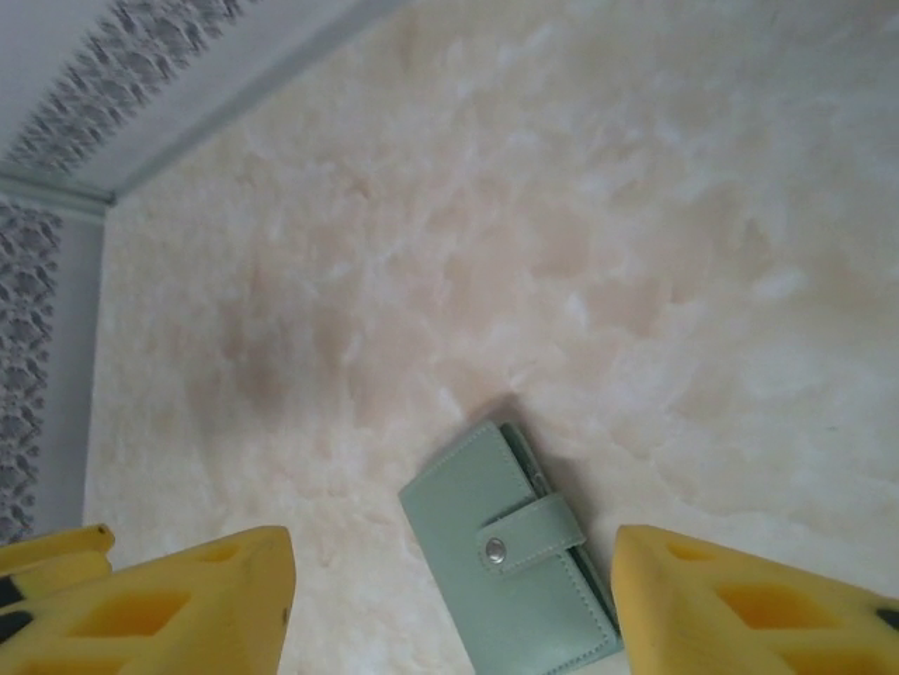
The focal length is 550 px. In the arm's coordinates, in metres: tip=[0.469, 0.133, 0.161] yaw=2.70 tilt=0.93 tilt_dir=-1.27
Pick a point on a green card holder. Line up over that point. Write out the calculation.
Green card holder: at (500, 537)
Spot straight below the gripper: (722, 491)
Error right in the image ≈ -0.084 m
Error up in the image ≈ -0.021 m
Image right, in the arm's axes = (cos(yaw), sin(yaw)) = (cos(2.70), sin(2.70)) = (-0.904, 0.427)
Image up, in the arm's axes = (-sin(yaw), cos(yaw)) = (-0.427, -0.904)
Move = error right * image right + error up * image up = -0.084 * (-0.904, 0.427) + (-0.021) * (-0.427, -0.904) = (0.085, -0.017) m
Target = tip + move = (0.469, 0.133) + (0.085, -0.017) = (0.554, 0.116) m
Distance to move = sqrt(0.085^2 + (-0.017)^2) = 0.087 m
Lined up before moving (within 0.02 m)? 0.087 >= 0.02, so no
